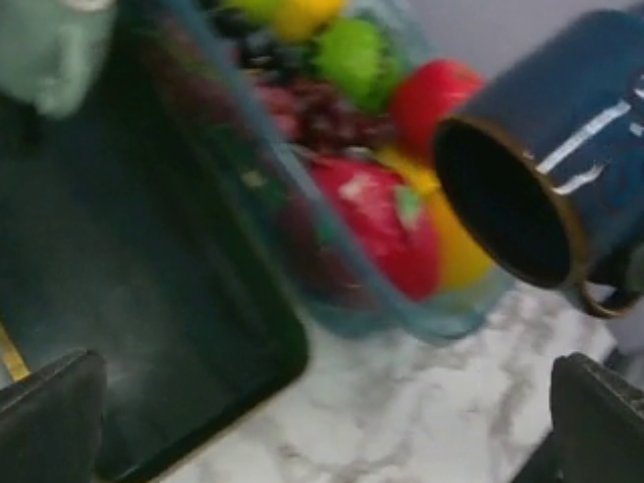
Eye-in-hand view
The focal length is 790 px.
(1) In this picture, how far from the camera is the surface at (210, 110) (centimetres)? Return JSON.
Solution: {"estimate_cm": 49.8}
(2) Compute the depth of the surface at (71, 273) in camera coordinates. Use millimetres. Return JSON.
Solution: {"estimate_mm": 425}
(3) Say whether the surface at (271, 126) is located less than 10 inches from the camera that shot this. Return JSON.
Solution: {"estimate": false}
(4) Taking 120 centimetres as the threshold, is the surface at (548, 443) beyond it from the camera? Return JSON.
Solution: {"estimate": false}
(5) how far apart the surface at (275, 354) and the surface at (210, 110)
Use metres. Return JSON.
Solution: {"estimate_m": 0.157}
